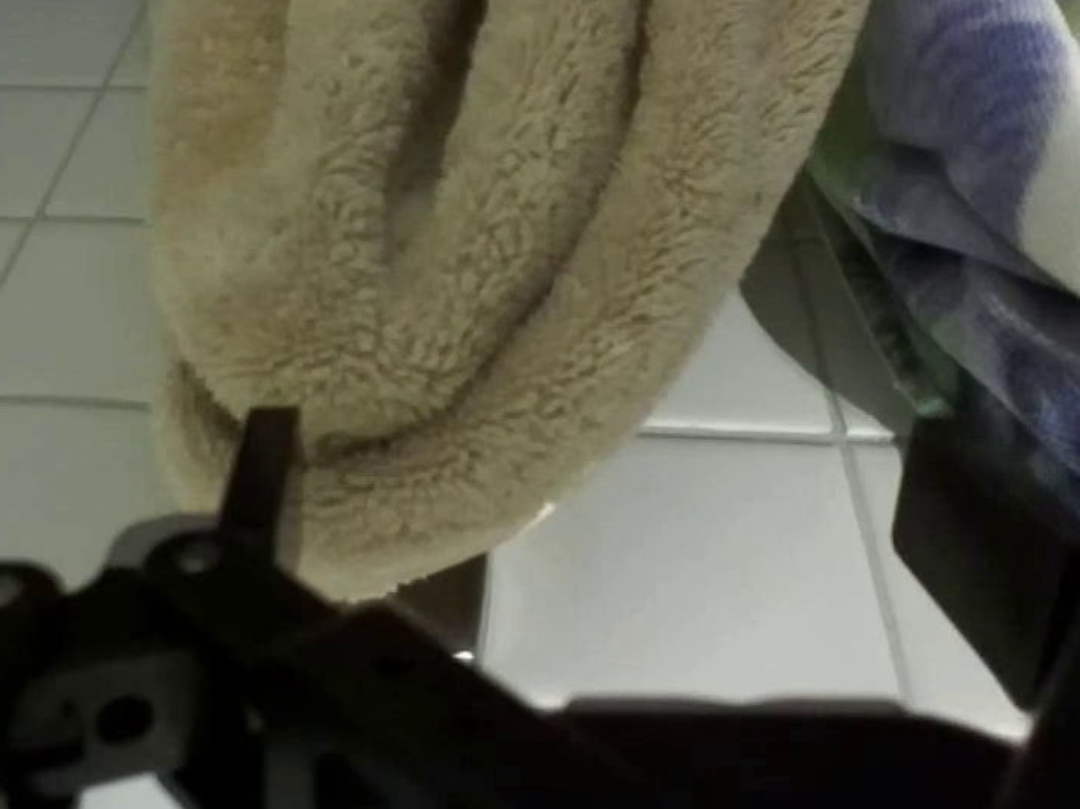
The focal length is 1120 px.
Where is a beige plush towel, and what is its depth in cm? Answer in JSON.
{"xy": [477, 138], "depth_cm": 18.8}
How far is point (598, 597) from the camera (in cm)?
24.3
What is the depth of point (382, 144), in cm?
18.7
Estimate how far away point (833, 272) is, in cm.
31.3
